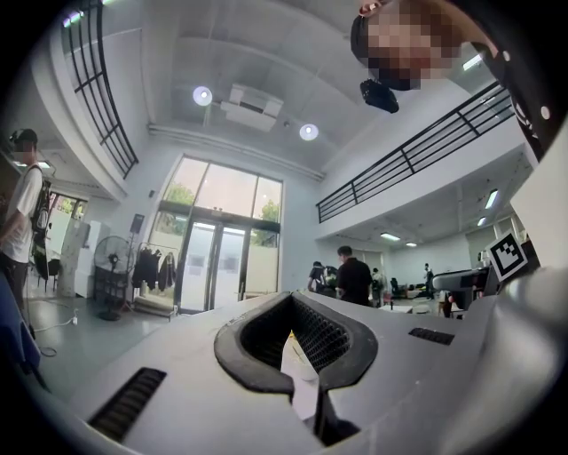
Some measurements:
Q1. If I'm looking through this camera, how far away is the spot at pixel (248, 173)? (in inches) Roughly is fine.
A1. 163 in

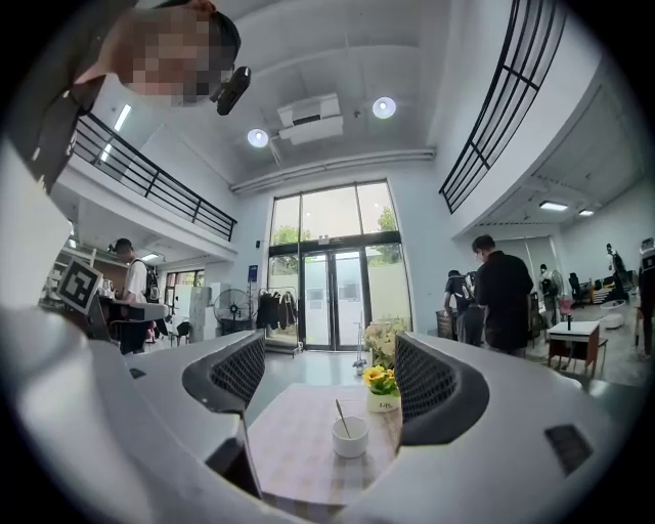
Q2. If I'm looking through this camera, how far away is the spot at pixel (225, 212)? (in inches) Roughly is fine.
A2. 152 in

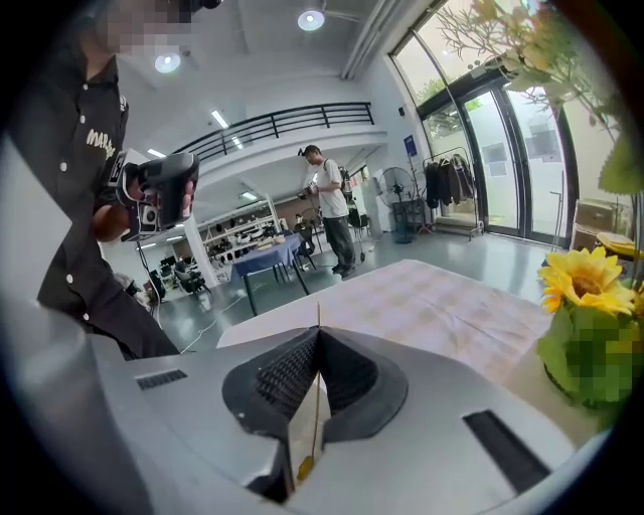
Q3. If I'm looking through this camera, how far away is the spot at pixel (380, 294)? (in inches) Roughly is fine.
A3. 13 in

